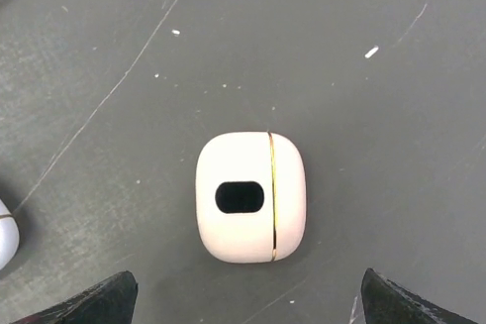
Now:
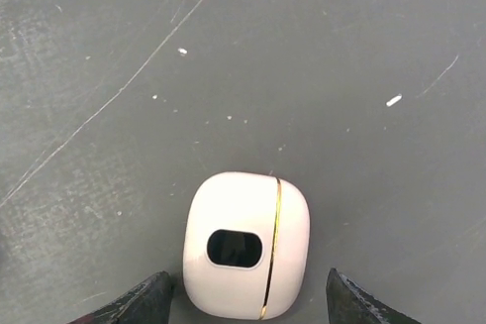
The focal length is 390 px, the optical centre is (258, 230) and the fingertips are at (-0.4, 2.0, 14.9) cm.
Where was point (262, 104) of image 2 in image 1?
[252, 70]
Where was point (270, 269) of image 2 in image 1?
[274, 212]
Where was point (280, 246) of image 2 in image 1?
[279, 190]
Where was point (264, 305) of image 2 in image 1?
[274, 248]
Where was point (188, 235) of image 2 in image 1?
[198, 192]
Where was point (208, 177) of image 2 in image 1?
[209, 140]
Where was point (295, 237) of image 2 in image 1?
[292, 180]
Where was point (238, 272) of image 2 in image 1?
[246, 218]
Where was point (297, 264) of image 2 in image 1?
[297, 204]
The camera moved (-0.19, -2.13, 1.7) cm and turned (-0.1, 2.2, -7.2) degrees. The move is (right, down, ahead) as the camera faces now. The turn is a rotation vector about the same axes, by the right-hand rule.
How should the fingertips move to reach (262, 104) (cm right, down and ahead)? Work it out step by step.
Same point in image 1: (252, 70)
Lens distortion: small
With the camera's turn undone = (252, 70) rotated by (0.1, -2.2, 7.2) degrees = (257, 69)
Shift in y = 69 - 104 = -35 px
Pixels from centre = 69 - 230 = -161 px
Depth = (focal length * move down - pixels from centre * move ahead) / shift = (390 * (-2.13) - (-161) * 1.7) / (-35) = (-830.7 - (-273.7)) / (-35) = -557 / (-35) = 15.9 cm
Right of the camera = (x - centre x) * depth / focal length = (262 - 258) * 15.9 / 390 = 0.2 cm
Down from the camera = (y - centre y) * depth / focal length = (104 - 230) * 15.9 / 390 = -5.1 cm
Offset = (right, down, depth) - fingertips = (0.2, -5.1, 15.9) - (-0.4, 2.0, 14.9) = (0.6, -7.1, 1.0) cm
Would closing now pinch that exact spot? no
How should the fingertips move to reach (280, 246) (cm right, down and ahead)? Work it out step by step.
Same point in image 1: (279, 190)
Lens distortion: small
With the camera's turn undone = (279, 190) rotated by (0.1, -2.2, 7.2) degrees = (269, 191)
Shift in y = 191 - 246 = -55 px
Pixels from centre = 191 - 230 = -39 px
Depth = (focal length * move down - pixels from centre * move ahead) / shift = (390 * (-2.13) - (-39) * 1.7) / (-55) = (-830.7 - (-66.3)) / (-55) = -764.4 / (-55) = 13.9 cm
Right of the camera = (x - centre x) * depth / focal length = (280 - 258) * 13.9 / 390 = 0.8 cm
Down from the camera = (y - centre y) * depth / focal length = (246 - 230) * 13.9 / 390 = 0.6 cm
Offset = (right, down, depth) - fingertips = (0.8, 0.6, 13.9) - (-0.4, 2.0, 14.9) = (1.2, -1.4, -1.0) cm
Would closing now pinch that exact spot? maybe
